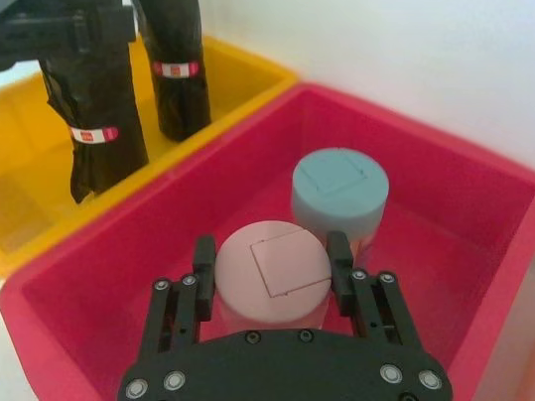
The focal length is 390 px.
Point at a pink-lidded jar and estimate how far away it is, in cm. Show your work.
Location: (273, 268)
Opposite edges: (215, 274), (330, 272)
Span in pixels = √((330 − 215)² + (274 − 272)²) = 115 px
Actual span ≈ 4.5 cm
Depth = focal length × actual span / span in pixels = 390 × 4.5 / 115 = 15.3 cm
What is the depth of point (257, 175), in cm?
29.5
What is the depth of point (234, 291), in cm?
14.9
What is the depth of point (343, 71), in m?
0.302
